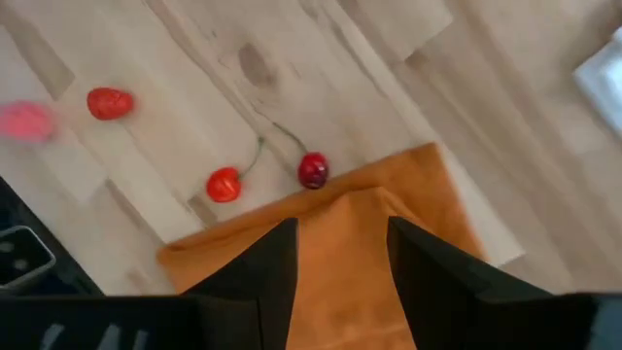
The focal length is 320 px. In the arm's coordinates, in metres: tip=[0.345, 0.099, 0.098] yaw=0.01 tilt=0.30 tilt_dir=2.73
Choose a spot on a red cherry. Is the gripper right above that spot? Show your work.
Red cherry: at (314, 164)
Going straight down, the gripper lands at: (375, 168)
Gap right in the image ~ -0.037 m
Gap up in the image ~ 0.002 m
Image right, in the arm's axes = (cos(yaw), sin(yaw)) = (cos(0.01), sin(0.01)) = (1.000, 0.010)
Image up, in the arm's axes = (-sin(yaw), cos(yaw)) = (-0.010, 1.000)
Move = gap right * image right + gap up * image up = -0.037 * (1.000, 0.010) + 0.002 * (-0.010, 1.000) = (-0.037, 0.002) m
Target = tip + move = (0.345, 0.099) + (-0.037, 0.002) = (0.308, 0.101) m
Length of the move = sqrt((-0.037)**2 + 0.002**2) = 0.037 m
Lined up (within 0.02 m)? 0.037 >= 0.02, so no
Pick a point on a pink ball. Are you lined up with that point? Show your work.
Pink ball: at (26, 122)
Going straight down, the gripper lands at: (375, 168)
Gap right in the image ~ -0.258 m
Gap up in the image ~ 0.026 m
Image right, in the arm's axes = (cos(yaw), sin(yaw)) = (cos(0.01), sin(0.01)) = (1.000, 0.010)
Image up, in the arm's axes = (-sin(yaw), cos(yaw)) = (-0.010, 1.000)
Move = gap right * image right + gap up * image up = -0.258 * (1.000, 0.010) + 0.026 * (-0.010, 1.000) = (-0.258, 0.023) m
Target = tip + move = (0.345, 0.099) + (-0.258, 0.023) = (0.087, 0.122) m
Length of the move = sqrt((-0.258)**2 + 0.023**2) = 0.259 m
Lined up (within 0.02 m)? 0.259 >= 0.02, so no
